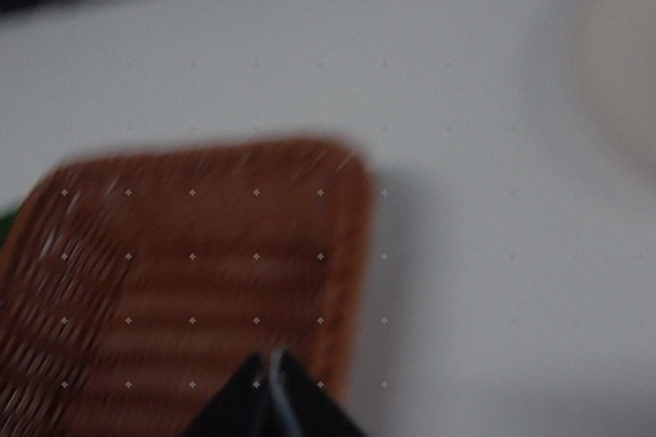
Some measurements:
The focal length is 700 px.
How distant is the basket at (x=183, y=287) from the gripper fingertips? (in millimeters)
Approximately 244 millimetres
